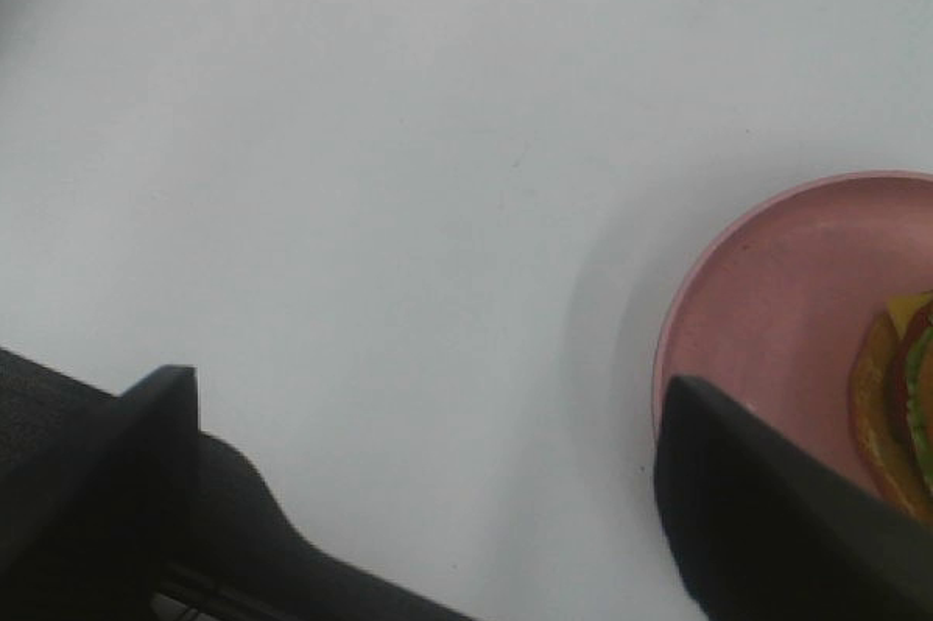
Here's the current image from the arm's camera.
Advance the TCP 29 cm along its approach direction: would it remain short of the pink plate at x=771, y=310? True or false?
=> False
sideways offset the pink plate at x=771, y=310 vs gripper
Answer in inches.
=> 5.7 in right
